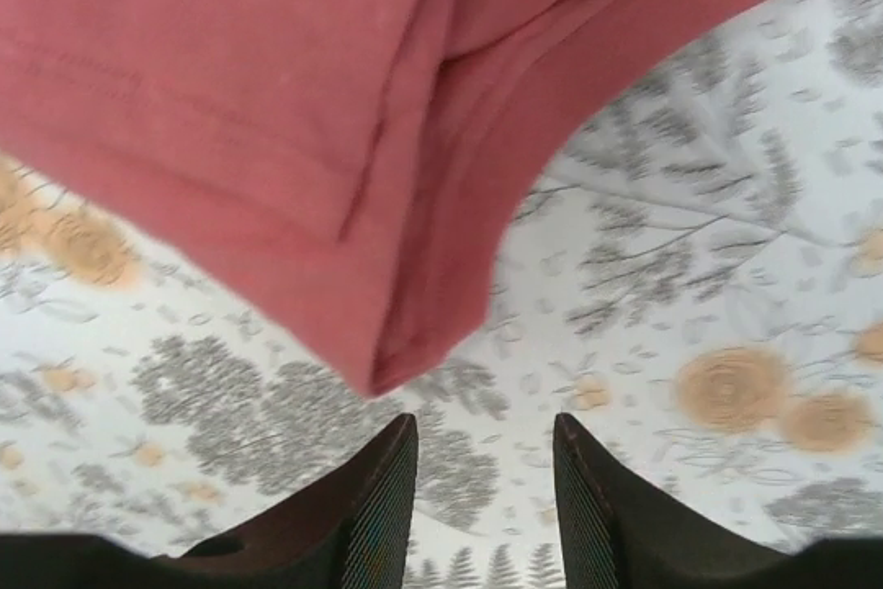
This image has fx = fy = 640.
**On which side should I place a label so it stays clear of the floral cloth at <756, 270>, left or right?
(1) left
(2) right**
1

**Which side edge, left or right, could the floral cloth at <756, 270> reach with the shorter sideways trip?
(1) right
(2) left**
1

